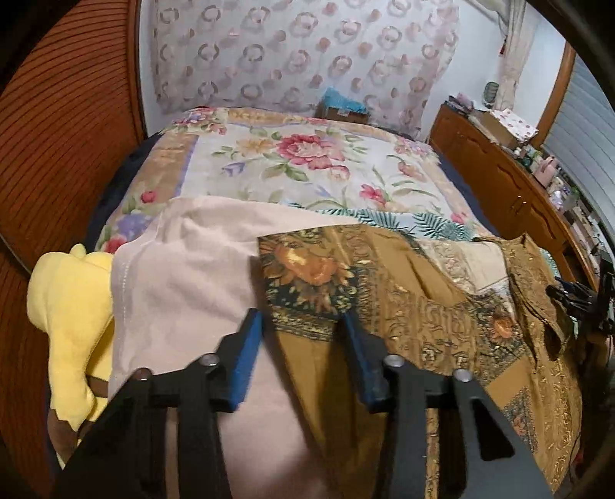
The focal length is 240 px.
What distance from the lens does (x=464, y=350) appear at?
0.477ft

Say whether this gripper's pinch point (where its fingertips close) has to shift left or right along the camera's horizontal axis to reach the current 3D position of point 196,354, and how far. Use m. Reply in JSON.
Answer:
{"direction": "left", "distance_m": 0.050}

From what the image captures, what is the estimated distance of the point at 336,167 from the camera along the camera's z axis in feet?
2.597

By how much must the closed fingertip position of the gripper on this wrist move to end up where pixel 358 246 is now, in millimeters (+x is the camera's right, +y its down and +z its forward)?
(37, -44, 22)

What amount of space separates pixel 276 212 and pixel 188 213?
6.0 cm

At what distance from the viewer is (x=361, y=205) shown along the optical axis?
2.167 feet

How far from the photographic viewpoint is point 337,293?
12.1 cm

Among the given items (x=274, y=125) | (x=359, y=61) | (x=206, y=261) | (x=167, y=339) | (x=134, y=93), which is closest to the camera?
(x=167, y=339)

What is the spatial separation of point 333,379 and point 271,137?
3.014 feet

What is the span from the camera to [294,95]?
1435 mm

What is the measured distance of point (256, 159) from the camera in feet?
2.354

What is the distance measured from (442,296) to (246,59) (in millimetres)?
1791

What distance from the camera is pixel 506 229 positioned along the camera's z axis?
1.081 meters

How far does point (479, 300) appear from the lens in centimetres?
19.5

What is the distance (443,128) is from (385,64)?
2.431ft

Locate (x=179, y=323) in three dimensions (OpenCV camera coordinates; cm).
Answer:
(-6.2, 3.2, 10.7)

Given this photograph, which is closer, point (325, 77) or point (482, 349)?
point (482, 349)

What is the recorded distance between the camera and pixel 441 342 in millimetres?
138

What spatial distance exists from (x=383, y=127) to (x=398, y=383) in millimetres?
2028

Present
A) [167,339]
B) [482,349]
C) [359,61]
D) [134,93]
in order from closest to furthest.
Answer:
1. [167,339]
2. [482,349]
3. [134,93]
4. [359,61]

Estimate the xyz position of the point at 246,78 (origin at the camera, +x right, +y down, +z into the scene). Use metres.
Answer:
(-0.391, -1.274, 1.283)

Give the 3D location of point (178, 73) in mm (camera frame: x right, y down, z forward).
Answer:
(-888, -1338, 1142)

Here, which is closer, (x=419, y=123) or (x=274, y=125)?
(x=274, y=125)

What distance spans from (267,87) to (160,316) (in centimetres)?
178.7

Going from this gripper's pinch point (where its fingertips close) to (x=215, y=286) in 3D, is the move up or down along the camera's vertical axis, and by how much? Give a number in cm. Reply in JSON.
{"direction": "up", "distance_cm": 2.1}

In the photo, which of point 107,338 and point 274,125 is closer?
point 107,338

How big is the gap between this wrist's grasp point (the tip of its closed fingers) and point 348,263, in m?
0.043
